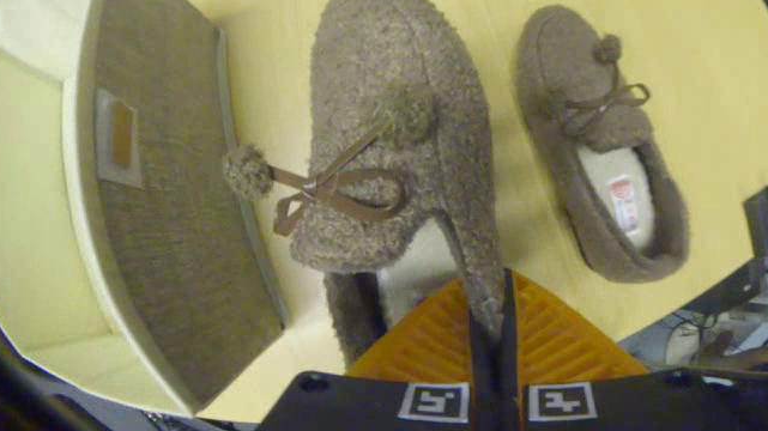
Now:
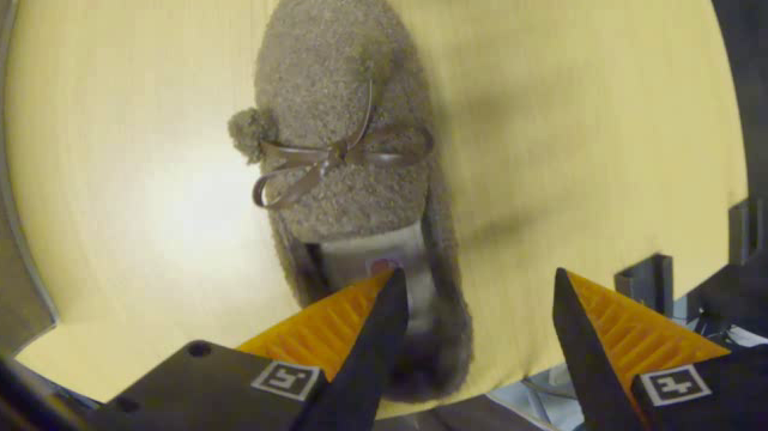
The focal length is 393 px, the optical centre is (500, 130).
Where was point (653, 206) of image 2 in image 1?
[760, 150]
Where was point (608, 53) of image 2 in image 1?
[704, 45]
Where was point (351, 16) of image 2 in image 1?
[578, 28]
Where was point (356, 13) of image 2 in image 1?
[579, 26]
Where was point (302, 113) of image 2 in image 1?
[578, 81]
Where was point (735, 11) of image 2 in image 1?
out of view
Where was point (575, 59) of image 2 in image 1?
[686, 51]
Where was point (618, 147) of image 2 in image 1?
[728, 109]
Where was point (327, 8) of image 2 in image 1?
[563, 24]
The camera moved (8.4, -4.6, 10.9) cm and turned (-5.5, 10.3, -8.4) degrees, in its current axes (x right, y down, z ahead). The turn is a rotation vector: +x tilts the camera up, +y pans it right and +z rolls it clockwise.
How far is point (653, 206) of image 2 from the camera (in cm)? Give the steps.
Match in image 1: (760, 150)
Lens distortion: too large to triangulate
Estimated depth: about 29.4 cm
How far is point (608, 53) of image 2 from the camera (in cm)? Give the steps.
Match in image 1: (704, 45)
Lens distortion: too large to triangulate
Estimated depth: about 29.7 cm
